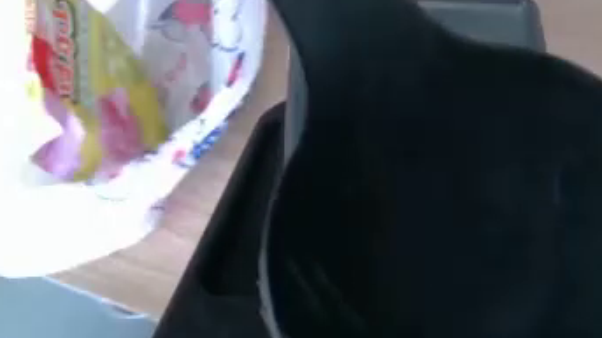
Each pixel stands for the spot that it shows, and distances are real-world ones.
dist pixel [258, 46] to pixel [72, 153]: 191 mm
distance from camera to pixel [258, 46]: 511 mm
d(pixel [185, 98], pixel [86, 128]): 119 mm
